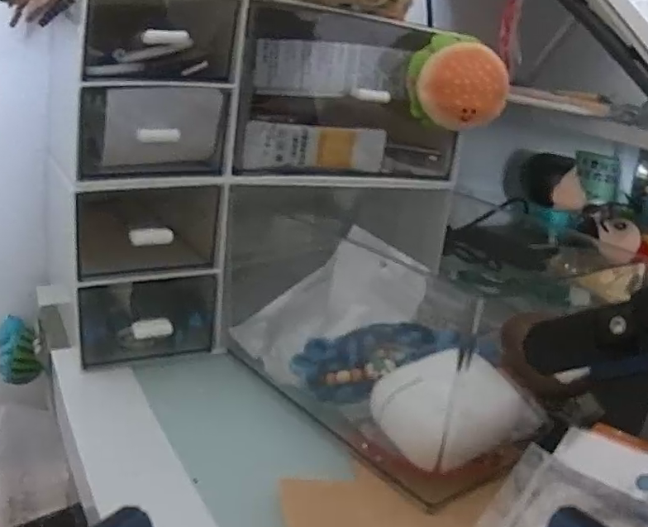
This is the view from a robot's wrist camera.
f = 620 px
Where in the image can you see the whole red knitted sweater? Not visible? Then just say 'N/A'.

N/A

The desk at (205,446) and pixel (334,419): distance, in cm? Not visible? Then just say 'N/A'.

5.9 centimetres

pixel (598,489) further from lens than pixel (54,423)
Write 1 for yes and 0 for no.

0

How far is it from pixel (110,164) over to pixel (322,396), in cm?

14.4 centimetres

